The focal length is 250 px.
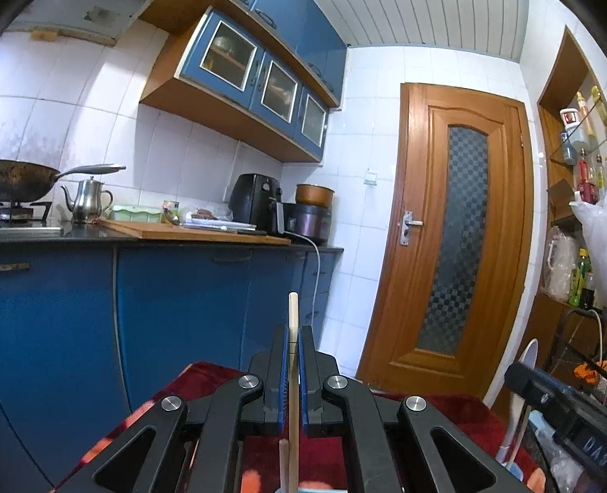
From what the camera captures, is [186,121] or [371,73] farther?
[371,73]

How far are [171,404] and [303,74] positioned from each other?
1.49 metres

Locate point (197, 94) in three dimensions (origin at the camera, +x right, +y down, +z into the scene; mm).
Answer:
(-389, -583, 761)

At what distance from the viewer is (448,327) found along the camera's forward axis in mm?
1144

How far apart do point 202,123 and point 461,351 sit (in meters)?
1.80

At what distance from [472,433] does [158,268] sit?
71.5 cm

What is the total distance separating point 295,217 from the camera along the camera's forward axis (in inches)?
53.16

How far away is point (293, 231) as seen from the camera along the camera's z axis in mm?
1345

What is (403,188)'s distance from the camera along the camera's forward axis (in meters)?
1.26

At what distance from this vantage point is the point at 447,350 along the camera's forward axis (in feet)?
3.73

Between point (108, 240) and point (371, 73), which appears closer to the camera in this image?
point (108, 240)

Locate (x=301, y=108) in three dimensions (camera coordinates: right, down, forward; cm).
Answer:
(-0.7, -76.8, 124.8)

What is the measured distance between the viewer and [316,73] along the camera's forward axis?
118.8 centimetres

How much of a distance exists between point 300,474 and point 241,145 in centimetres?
145.8

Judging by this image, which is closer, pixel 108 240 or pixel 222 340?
pixel 108 240

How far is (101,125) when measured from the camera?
648 millimetres

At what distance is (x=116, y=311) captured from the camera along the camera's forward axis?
435 millimetres

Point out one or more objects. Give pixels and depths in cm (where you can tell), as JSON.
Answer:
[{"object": "wooden door", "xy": [455, 241], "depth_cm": 114.5}, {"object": "kettle", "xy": [87, 201], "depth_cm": 61.2}, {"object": "pale wooden chopstick", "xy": [293, 314]}, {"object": "air fryer", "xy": [257, 205], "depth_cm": 109.0}, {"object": "wok", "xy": [13, 184]}]
